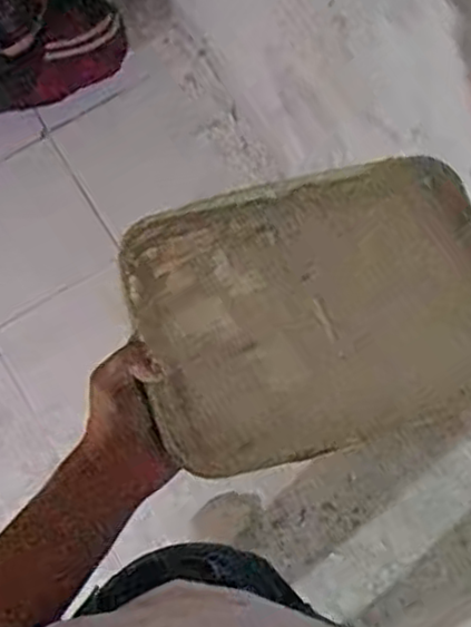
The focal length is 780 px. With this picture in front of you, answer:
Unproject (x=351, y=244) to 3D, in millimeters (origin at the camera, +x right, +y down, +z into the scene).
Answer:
(87, -52, 589)

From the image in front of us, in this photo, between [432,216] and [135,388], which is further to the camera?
[432,216]

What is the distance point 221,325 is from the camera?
0.577m

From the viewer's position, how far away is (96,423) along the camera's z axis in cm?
51.9

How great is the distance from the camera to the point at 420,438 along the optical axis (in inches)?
53.59

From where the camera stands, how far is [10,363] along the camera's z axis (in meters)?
1.456

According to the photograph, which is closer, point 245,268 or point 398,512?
point 245,268

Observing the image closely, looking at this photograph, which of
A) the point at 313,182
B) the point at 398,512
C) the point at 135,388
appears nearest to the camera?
the point at 135,388

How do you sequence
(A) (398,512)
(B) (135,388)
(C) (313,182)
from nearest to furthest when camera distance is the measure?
(B) (135,388), (C) (313,182), (A) (398,512)

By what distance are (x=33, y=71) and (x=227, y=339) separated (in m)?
0.913

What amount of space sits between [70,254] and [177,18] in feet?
1.640

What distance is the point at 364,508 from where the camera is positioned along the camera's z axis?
1.378m

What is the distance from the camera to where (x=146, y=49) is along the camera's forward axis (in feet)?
4.608

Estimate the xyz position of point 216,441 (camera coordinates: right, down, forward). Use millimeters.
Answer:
(-13, 89, 539)

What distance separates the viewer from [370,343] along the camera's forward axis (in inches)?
22.78

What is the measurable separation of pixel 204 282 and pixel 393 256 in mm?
144

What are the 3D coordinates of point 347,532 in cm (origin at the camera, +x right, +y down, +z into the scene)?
(19.9, 38.8, 137.4)

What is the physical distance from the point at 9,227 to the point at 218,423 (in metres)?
1.079

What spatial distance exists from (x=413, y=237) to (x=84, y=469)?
0.959 ft

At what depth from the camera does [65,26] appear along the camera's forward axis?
1.282 metres

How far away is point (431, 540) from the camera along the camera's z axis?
1381mm

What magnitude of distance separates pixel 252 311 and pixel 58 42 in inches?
34.93

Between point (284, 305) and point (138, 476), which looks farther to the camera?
point (284, 305)
